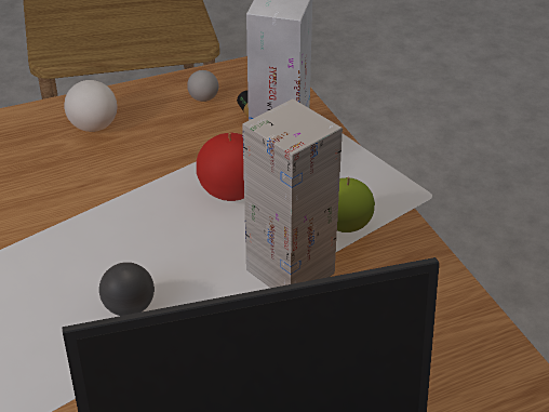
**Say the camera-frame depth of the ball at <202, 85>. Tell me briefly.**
The ball at <202, 85> sits about 52.3 in away.

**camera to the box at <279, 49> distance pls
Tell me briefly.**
That's 44.7 in.

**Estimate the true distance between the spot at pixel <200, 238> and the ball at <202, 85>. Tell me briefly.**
Estimated: 11.0 in.

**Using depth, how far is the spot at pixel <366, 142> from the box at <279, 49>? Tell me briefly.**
approx 67.3 in

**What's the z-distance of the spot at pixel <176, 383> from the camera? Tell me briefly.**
About 31.6 in.

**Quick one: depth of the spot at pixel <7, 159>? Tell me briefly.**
Somewhere near 49.3 in.

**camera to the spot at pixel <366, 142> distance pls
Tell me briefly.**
The depth is 111.2 in.

